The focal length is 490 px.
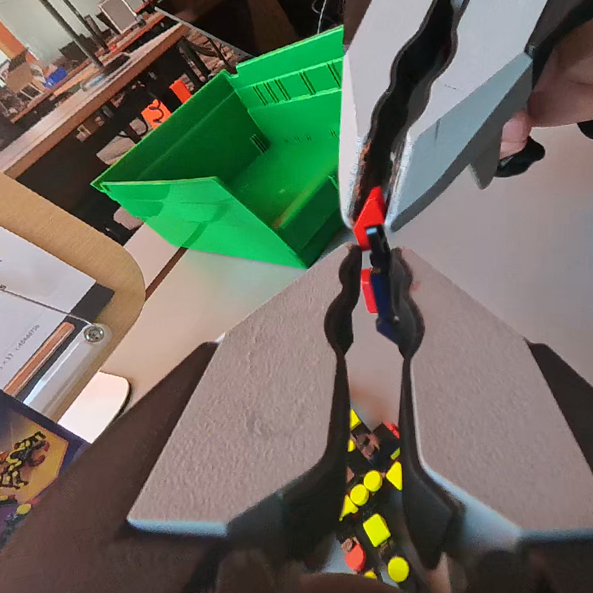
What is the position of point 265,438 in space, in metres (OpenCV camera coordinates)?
(-0.004, 0.022, 0.078)

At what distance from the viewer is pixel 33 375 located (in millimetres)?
345

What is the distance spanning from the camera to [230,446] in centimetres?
7.8

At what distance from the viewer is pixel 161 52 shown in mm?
1957

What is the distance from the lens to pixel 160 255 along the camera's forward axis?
23.83 inches

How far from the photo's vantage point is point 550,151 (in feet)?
1.035

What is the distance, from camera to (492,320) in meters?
0.096

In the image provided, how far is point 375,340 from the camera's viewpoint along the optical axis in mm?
294

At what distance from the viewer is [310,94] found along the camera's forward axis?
52.9 centimetres

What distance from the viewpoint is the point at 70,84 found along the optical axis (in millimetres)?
4832
